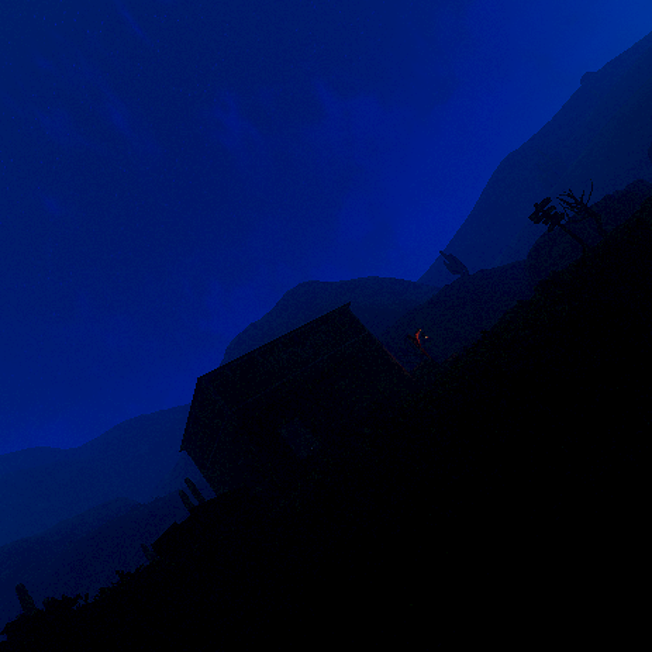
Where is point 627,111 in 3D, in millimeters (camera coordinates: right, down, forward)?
(39207, -27770, 58837)

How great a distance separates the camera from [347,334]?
1017 inches

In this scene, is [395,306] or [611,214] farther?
[395,306]

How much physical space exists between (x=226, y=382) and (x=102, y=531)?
3490 cm

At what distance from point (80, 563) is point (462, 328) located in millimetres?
41322

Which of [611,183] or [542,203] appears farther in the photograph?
[611,183]

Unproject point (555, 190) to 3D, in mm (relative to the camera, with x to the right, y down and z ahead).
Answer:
(34901, -20462, 68672)

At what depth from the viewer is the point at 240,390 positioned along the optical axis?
838 inches

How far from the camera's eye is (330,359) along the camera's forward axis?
956 inches

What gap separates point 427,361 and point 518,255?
55546mm

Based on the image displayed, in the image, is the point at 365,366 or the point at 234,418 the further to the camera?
the point at 365,366

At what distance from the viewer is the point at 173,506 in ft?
156

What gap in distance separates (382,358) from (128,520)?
35815 mm

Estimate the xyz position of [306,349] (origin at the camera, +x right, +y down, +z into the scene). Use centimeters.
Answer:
(-106, 132, 2413)

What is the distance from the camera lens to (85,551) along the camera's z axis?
43.1 metres

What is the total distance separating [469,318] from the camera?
3996 centimetres

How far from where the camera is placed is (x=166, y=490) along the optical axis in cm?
6898

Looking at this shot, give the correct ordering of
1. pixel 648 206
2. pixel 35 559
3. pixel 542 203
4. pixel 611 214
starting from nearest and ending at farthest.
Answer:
pixel 648 206
pixel 542 203
pixel 611 214
pixel 35 559

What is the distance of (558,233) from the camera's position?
35.4 metres

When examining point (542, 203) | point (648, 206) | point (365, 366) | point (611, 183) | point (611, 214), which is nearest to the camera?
point (648, 206)

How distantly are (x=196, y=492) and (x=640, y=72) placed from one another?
9064 cm

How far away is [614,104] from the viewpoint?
75695 millimetres

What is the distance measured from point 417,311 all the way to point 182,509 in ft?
104
